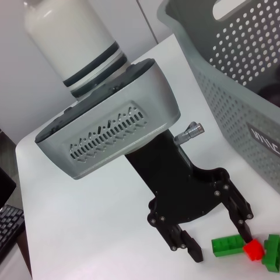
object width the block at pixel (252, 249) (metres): 0.017
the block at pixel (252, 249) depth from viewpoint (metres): 0.337
